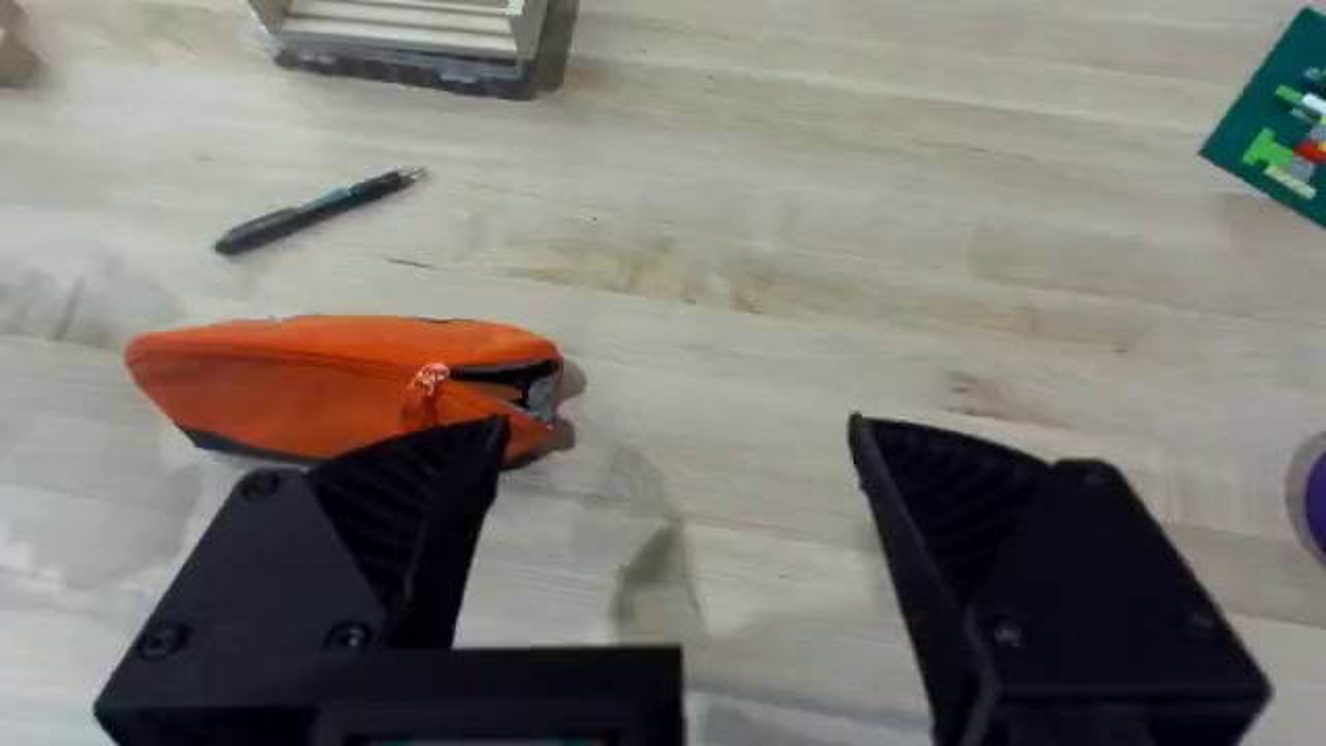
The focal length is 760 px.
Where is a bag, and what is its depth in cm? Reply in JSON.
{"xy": [340, 374], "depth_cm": 38.4}
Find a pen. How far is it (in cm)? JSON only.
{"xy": [322, 208], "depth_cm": 50.7}
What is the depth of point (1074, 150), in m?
0.518
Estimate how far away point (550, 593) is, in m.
0.430
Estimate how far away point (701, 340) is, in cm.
47.7
